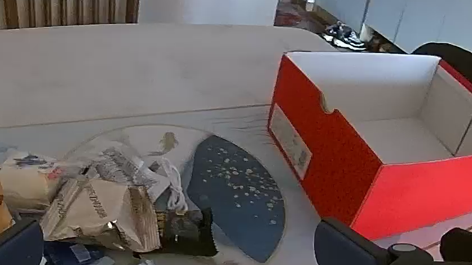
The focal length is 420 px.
What is the distance between the packet at (97, 212) and the red-and-white box at (392, 143), measured point to point in inches? Number only.

16.5

Sanity check: how long is the packet at (97, 212) really in inches? Number only.

3.9

